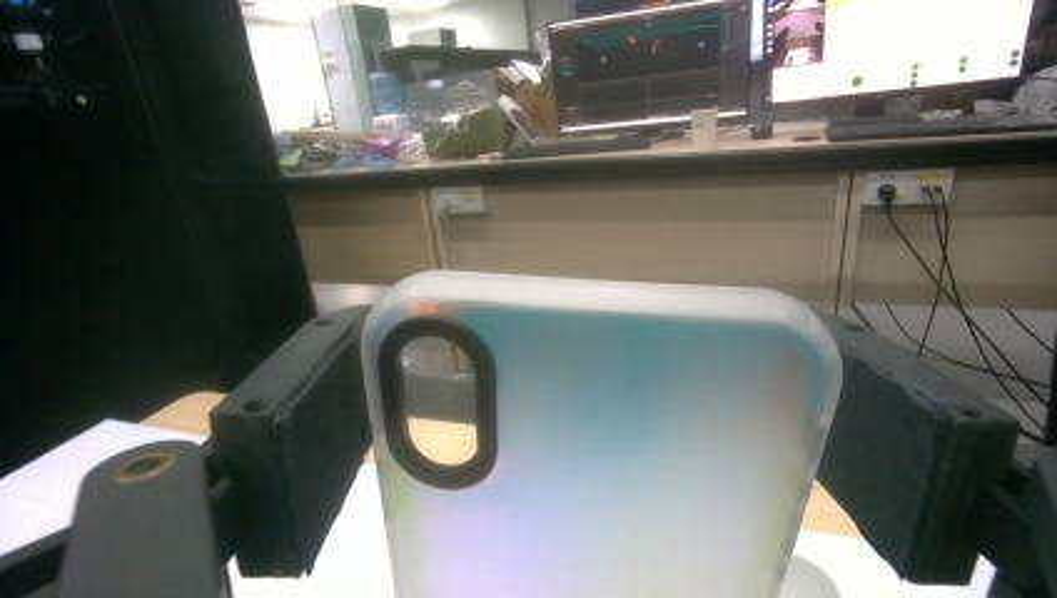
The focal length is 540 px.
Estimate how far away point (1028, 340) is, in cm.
136.4
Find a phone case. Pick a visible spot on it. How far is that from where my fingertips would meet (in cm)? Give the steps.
Where the fingertips would meet: pixel (571, 331), depth ~ 11.2 cm
Phone case: pixel (654, 387), depth ~ 7.8 cm
Ahead = object depth - fingertip depth = 7.8 - 11.2 = -3.4 cm
Right of the fingertips ~ 0.9 cm
Down from the fingertips ~ 0.6 cm
Distance = sqrt(ahead**2 + right**2 + down**2) = sqrt((-3.4)**2 + 0.9**2 + 0.6**2) = 3.6 cm
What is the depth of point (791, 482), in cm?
8.2
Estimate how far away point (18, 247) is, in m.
1.098
